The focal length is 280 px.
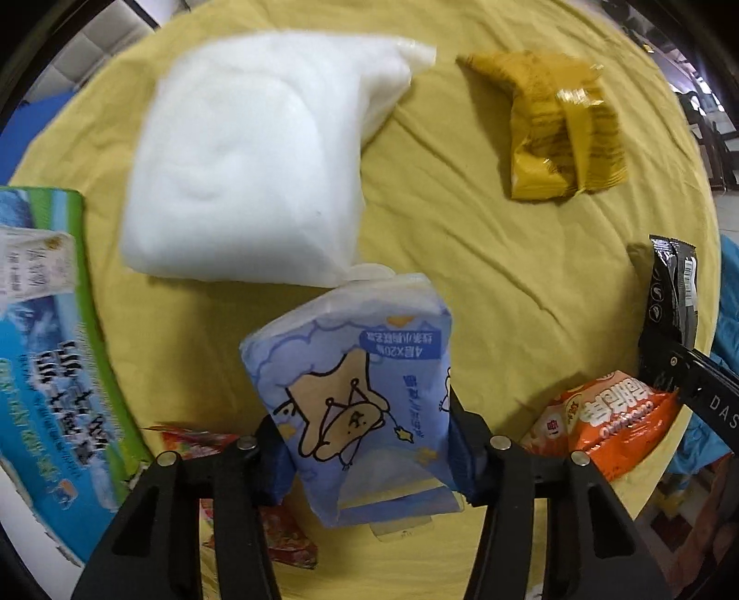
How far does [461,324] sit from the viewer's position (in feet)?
0.323

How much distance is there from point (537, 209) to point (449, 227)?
0.037 meters

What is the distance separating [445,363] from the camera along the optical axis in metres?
0.072

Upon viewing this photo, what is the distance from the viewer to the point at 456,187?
0.089m

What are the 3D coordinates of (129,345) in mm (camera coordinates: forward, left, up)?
(102, 120, -16)

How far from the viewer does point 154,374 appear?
105 millimetres

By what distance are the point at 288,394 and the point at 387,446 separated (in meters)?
0.034

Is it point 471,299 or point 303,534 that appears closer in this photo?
point 471,299

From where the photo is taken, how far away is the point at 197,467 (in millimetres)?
65

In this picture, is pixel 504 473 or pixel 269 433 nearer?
pixel 504 473

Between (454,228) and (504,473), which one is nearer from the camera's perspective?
(504,473)

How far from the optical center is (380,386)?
0.074 metres

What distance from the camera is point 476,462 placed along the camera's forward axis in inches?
2.69

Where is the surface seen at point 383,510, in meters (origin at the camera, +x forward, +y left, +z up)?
(0.085, -0.004, -0.072)

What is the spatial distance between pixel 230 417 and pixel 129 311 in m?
0.071

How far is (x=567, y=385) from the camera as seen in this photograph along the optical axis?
0.102 metres

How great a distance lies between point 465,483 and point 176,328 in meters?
0.124

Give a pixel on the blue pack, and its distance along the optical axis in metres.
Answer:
[356, 396], 0.075 metres
